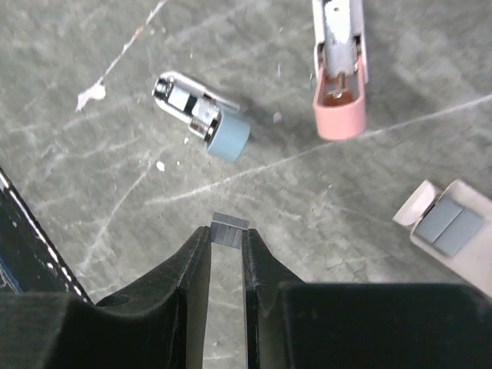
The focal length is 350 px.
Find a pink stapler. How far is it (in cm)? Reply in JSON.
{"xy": [341, 64], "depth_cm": 19.1}
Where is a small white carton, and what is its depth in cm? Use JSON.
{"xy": [467, 232], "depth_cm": 19.4}
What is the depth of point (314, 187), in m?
0.226
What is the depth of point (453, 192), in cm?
19.6
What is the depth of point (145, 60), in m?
0.256
